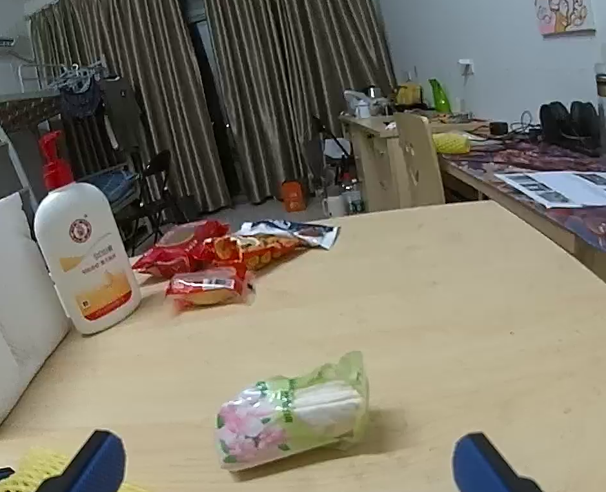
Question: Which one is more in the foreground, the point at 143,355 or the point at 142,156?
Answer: the point at 143,355

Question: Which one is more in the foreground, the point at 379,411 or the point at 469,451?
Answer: the point at 469,451

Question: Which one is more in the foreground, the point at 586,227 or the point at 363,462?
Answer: the point at 363,462

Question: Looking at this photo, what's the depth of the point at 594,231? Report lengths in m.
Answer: 0.377m

